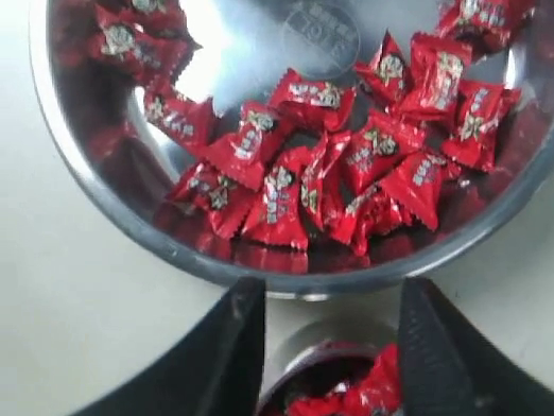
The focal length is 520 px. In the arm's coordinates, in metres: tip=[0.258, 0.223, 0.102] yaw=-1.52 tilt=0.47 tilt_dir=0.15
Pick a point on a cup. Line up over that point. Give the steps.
Cup: pixel (309, 368)
Where the gripper would land: (343, 282)
Error right in the image ~ -0.009 m
Error up in the image ~ -0.022 m
Image right, in the arm's axes = (cos(yaw), sin(yaw)) = (cos(-1.52), sin(-1.52)) = (0.051, -0.999)
Image up, in the arm's axes = (-sin(yaw), cos(yaw)) = (0.999, 0.051)
Move = error right * image right + error up * image up = -0.009 * (0.051, -0.999) + (-0.022) * (0.999, 0.051) = (-0.022, 0.008) m
Goal = tip + move = (0.258, 0.223) + (-0.022, 0.008) = (0.236, 0.231) m
Length of the move = sqrt((-0.022)**2 + 0.008**2) = 0.023 m
Already lined up (within 0.02 m)? 0.023 >= 0.02, so no
